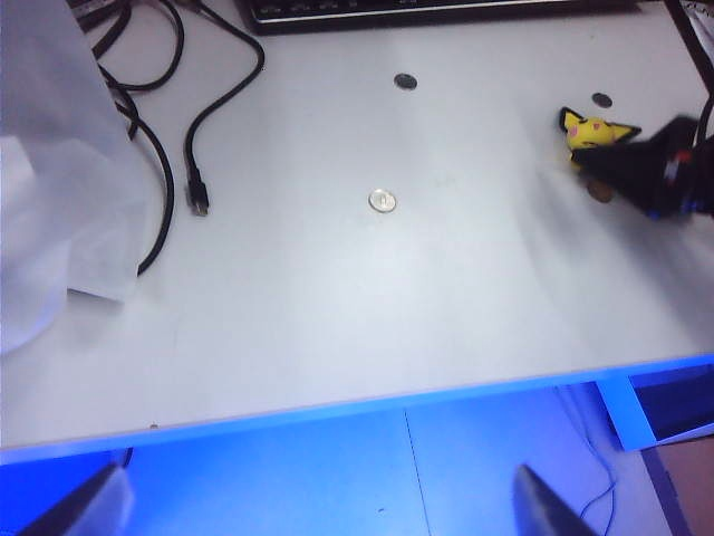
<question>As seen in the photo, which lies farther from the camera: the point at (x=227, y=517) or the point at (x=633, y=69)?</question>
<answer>point at (x=227, y=517)</answer>
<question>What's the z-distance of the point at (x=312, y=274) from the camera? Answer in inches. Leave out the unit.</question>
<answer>12.0</answer>
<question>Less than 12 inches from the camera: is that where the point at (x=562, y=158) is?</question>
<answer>No</answer>
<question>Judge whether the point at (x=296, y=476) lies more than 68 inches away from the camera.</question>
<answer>No</answer>
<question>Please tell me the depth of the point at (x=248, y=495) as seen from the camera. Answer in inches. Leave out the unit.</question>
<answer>34.6</answer>
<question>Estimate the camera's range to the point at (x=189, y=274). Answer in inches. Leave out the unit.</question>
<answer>11.4</answer>
